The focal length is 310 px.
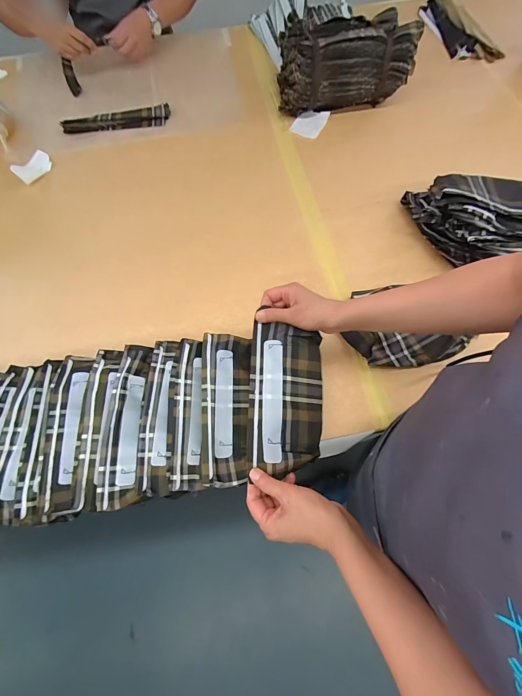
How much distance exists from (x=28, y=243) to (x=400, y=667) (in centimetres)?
87.6

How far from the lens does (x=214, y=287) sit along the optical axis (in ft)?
2.006

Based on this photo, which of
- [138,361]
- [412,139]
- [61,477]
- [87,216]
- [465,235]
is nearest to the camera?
[61,477]

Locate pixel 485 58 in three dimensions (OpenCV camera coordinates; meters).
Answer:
(0.634, -0.816, 0.888)

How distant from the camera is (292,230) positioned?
0.670m

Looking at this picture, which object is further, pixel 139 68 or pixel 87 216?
pixel 139 68

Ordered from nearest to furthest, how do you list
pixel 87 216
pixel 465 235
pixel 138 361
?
pixel 138 361 < pixel 465 235 < pixel 87 216

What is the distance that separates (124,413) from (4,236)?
52.6 centimetres

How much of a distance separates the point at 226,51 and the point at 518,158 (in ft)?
2.703

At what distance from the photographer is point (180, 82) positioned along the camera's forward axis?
0.831 metres

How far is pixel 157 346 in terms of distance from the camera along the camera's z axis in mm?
526

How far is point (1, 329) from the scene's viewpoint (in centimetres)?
58.9

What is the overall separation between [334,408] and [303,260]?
0.308m

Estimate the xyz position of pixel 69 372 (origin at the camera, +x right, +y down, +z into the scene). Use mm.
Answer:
(-308, 39, 506)

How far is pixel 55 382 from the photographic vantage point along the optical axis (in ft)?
1.651

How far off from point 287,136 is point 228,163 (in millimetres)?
169

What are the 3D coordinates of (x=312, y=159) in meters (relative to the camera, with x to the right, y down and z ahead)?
(0.122, -0.443, 0.741)

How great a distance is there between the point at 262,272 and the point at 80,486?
46.5 centimetres

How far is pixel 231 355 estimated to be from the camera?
1.667ft

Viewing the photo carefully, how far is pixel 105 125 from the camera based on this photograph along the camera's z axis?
0.806 metres

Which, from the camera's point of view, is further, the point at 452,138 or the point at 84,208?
the point at 452,138

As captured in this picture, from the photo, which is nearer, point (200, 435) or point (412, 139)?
point (200, 435)

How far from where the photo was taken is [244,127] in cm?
76.8
